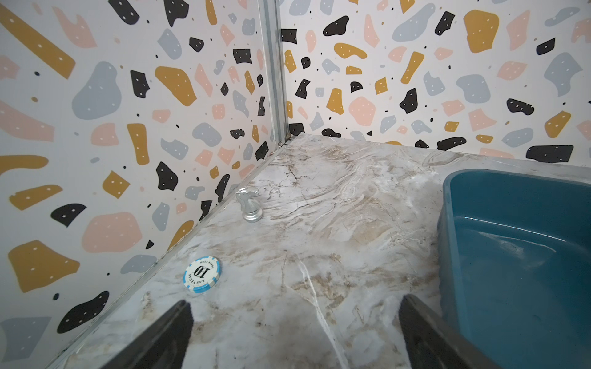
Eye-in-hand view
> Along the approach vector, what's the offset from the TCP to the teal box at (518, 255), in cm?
around 10.4 centimeters
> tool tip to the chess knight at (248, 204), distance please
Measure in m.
around 0.200 meters
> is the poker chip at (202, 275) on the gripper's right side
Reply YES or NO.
NO
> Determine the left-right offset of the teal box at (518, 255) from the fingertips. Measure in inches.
right: 9.4 inches
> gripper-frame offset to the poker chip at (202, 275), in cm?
left: 9.9 centimeters; down: 9.3 centimeters; forward: 10.4 centimeters
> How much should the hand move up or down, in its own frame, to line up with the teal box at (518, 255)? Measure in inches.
down: 2.6 inches
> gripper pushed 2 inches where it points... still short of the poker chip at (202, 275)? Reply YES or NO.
YES
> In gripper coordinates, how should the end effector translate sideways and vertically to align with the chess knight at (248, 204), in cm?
left: 5.9 centimeters; down: 5.4 centimeters
